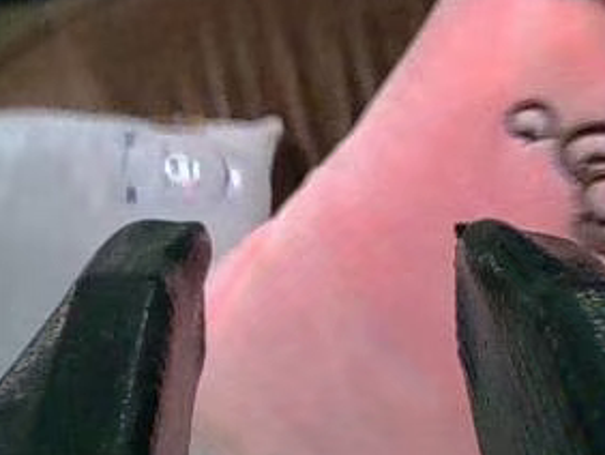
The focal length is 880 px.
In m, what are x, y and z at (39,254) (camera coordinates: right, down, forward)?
(-0.173, 0.018, 0.570)

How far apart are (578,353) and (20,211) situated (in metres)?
0.558

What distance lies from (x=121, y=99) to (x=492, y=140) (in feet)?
1.721

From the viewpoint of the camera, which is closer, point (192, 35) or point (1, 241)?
point (1, 241)

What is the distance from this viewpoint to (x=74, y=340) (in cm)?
7.2

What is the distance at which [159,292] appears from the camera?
7.6 cm

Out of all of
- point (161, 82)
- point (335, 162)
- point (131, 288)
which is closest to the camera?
point (131, 288)

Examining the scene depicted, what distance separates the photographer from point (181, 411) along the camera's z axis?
3.11 inches

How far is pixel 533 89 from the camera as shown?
24.0 cm

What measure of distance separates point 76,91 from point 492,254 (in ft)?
2.216

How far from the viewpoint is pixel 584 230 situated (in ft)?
0.805

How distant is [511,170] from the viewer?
0.251 meters

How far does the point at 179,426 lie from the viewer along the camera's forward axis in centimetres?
7.7

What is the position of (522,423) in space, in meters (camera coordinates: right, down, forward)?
(0.020, 0.017, 0.080)

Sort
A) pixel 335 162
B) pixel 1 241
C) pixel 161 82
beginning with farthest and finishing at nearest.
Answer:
pixel 161 82 → pixel 1 241 → pixel 335 162

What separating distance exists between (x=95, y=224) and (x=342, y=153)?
1.075ft

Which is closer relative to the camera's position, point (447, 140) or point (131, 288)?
point (131, 288)

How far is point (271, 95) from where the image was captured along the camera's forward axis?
728 millimetres

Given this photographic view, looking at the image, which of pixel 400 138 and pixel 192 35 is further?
pixel 192 35

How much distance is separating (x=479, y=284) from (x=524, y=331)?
0.014m

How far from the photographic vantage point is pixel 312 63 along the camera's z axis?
72.6 cm

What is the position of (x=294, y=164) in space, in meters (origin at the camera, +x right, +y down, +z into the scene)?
(-0.006, -0.053, 0.731)

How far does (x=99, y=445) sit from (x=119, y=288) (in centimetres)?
1.9
